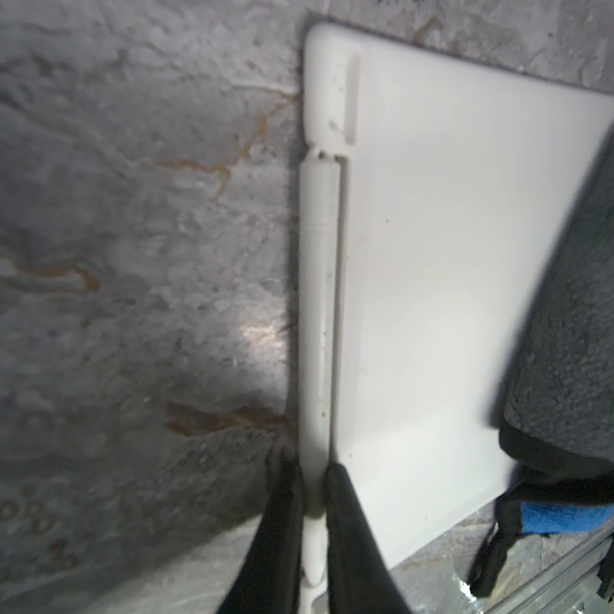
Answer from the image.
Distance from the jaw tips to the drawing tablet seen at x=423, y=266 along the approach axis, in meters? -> Estimated 0.019m.
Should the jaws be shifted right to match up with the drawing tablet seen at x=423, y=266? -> yes
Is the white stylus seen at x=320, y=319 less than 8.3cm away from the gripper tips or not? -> yes
